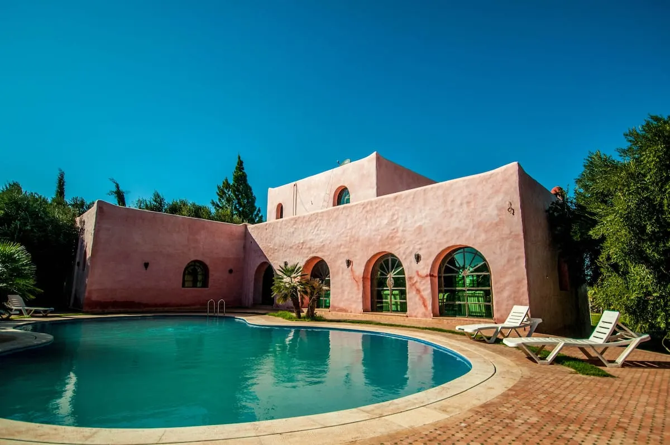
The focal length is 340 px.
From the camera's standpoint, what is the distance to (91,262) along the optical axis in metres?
15.1

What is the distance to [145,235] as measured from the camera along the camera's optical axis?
16.8m

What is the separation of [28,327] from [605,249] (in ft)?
53.7

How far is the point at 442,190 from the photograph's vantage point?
39.2 feet

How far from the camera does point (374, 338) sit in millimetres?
9578

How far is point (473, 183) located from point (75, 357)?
11427 millimetres

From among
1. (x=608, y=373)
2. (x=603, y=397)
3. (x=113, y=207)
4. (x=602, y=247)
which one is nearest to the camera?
(x=603, y=397)

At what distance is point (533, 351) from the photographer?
7129 mm

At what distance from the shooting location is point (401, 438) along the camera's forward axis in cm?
283

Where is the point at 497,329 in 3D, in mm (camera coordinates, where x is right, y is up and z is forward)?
(3793, -2498, 8023)

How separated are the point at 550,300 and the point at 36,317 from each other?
18.4 meters

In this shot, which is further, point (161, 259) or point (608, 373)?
point (161, 259)

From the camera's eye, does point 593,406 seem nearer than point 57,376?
Yes

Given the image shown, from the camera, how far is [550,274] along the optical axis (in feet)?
37.3

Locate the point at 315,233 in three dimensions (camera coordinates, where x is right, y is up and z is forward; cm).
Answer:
(-89, -49, 1591)

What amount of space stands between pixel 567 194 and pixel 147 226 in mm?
18415

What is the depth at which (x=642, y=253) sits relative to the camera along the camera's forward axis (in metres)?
7.52

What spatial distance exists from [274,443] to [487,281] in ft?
32.7

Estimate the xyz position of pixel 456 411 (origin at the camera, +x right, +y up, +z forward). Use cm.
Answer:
(124, -192, 349)

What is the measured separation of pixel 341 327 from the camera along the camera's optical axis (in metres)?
11.0

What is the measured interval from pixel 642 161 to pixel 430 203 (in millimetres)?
5690

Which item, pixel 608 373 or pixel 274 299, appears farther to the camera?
pixel 274 299

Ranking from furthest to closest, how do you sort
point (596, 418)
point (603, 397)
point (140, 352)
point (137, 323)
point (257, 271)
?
point (257, 271) > point (137, 323) > point (140, 352) > point (603, 397) > point (596, 418)
